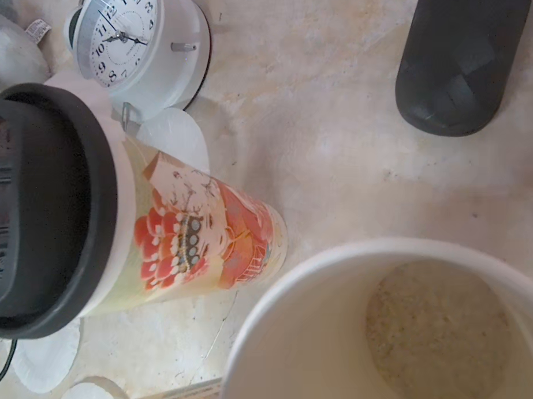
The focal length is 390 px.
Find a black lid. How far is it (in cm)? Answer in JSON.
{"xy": [24, 192], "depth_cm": 12.2}
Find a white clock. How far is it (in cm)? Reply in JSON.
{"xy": [135, 31], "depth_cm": 32.5}
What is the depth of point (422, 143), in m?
0.256
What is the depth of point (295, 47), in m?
0.306
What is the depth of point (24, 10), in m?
0.482
